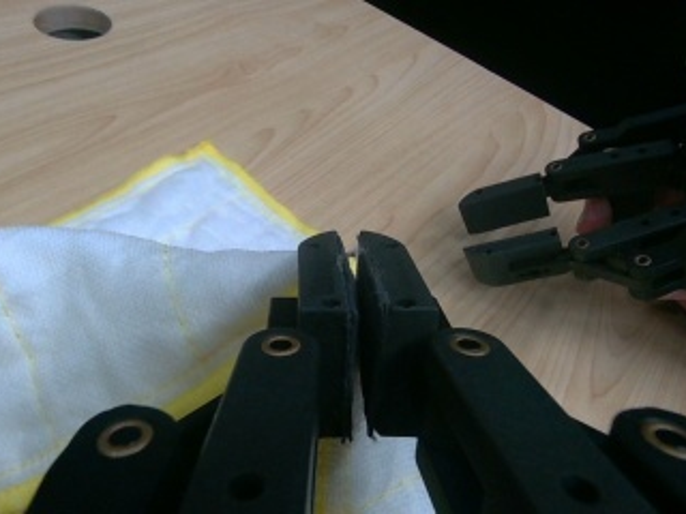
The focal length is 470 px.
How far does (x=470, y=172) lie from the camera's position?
31.0cm

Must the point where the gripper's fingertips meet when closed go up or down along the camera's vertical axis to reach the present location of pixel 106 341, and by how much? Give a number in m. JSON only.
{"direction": "down", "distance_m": 0.022}

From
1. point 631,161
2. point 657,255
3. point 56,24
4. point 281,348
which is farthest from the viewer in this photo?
point 56,24

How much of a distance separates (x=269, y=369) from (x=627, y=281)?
175 mm

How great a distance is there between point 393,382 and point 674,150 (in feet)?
0.65

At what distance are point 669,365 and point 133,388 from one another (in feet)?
0.83

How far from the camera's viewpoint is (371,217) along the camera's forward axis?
0.26 m

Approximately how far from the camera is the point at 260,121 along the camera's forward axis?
28.8 centimetres

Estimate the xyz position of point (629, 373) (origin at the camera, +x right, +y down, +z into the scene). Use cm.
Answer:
(13.8, 5.7, 23.7)

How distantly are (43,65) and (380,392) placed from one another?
0.30 m

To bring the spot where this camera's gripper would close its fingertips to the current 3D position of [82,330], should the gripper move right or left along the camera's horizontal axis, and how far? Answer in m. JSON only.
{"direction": "left", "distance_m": 0.091}

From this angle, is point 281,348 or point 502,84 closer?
point 281,348

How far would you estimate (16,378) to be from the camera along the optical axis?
14.4 centimetres

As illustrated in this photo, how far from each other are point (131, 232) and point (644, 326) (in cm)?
26.6

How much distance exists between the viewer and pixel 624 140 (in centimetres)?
22.8

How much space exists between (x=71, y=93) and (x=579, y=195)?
283 mm

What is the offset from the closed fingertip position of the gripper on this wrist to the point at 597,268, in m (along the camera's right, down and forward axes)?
(0.103, -0.003, 0.084)

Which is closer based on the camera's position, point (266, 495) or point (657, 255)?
point (266, 495)

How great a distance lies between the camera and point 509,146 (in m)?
0.34

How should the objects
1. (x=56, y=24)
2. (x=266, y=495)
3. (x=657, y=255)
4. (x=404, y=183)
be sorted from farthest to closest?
(x=56, y=24)
(x=404, y=183)
(x=657, y=255)
(x=266, y=495)

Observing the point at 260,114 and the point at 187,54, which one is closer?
the point at 260,114

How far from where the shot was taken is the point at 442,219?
274 mm

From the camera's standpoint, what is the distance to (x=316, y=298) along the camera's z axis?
8.3 centimetres

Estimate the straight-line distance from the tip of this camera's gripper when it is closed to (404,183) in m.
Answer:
0.18

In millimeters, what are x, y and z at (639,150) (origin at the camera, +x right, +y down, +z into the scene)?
(132, -47, 218)

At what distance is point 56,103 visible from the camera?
252mm

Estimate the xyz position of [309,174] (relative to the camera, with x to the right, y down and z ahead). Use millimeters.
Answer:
(-20, -48, 269)
